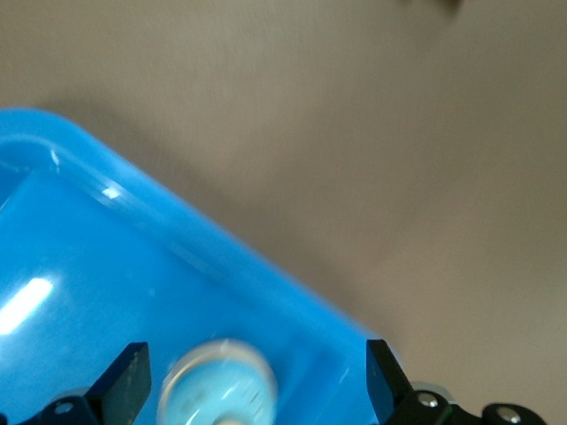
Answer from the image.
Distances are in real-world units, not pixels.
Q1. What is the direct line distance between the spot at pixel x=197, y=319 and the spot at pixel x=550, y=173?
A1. 266 millimetres

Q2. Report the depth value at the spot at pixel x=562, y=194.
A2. The depth is 271 millimetres.

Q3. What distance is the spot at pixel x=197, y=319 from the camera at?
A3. The camera is 209 millimetres from the spot at pixel x=197, y=319.

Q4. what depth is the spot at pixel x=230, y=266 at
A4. 182 millimetres.

